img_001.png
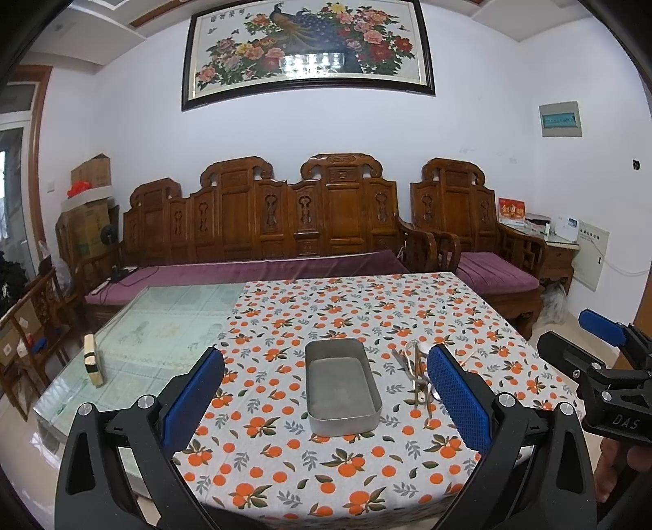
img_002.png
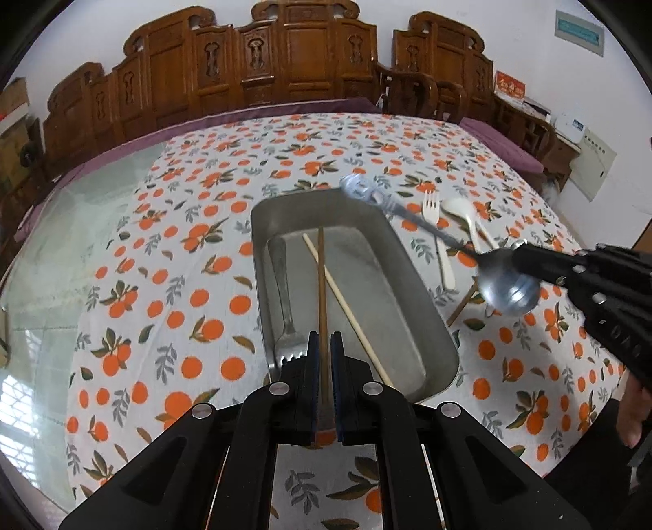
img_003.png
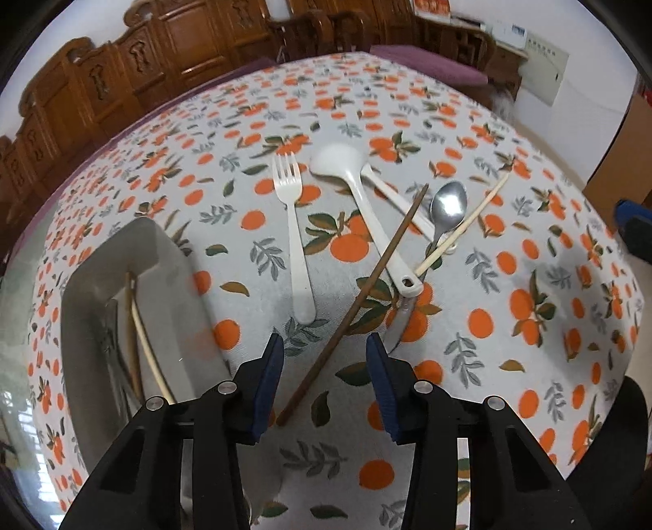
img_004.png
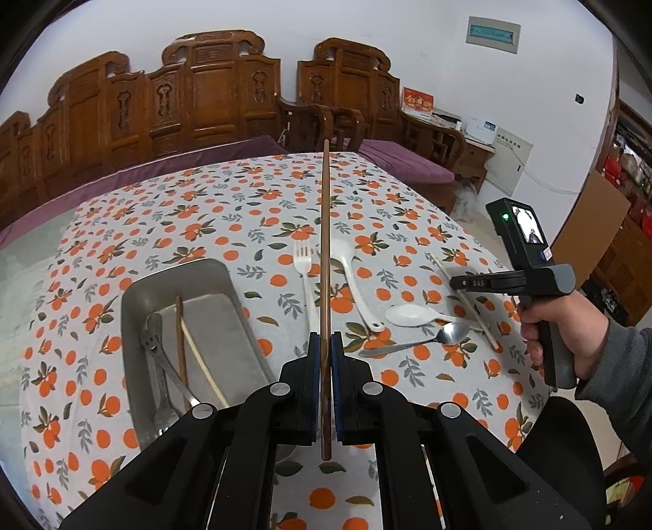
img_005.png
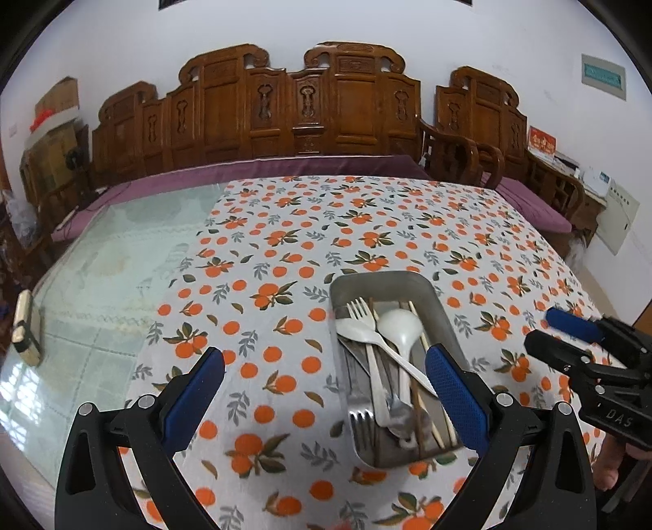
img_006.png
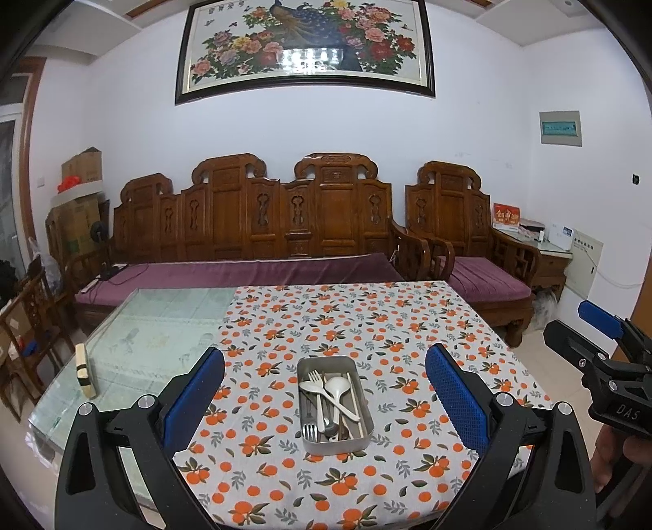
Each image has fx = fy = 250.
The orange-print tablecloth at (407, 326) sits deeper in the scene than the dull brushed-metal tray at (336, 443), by 1.2 ft.
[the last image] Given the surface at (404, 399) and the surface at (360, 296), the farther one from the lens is the surface at (360, 296).
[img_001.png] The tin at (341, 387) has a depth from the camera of 1.5 ft.
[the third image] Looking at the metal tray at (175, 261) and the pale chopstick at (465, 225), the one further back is the pale chopstick.
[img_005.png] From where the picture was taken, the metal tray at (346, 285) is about 1.0 ft away.
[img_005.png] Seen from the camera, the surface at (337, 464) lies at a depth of 0.6 ft.
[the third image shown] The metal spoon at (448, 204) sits 0.5 ft from the camera.
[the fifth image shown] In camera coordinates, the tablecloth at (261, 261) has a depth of 1.3 ft.
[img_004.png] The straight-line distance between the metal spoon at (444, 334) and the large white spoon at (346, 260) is 0.5 ft.
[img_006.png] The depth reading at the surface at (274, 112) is 4.4 ft.
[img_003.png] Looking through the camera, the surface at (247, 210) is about 0.7 ft away.
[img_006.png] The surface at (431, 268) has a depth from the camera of 4.0 ft.
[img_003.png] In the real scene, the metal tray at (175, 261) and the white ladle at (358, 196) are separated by 0.5 ft, point to point.
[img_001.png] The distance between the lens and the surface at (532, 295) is 3.5 ft.
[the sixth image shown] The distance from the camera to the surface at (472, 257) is 5.2 ft.
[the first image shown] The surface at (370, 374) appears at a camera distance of 1.5 ft.
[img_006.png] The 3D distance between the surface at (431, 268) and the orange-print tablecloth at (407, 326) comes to 2.0 ft.
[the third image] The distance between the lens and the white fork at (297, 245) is 0.6 ft.
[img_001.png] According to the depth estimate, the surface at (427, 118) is 4.5 ft from the camera.
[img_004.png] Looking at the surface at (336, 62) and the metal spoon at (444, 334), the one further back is the surface at (336, 62).
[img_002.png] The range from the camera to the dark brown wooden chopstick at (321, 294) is 0.8 ft.
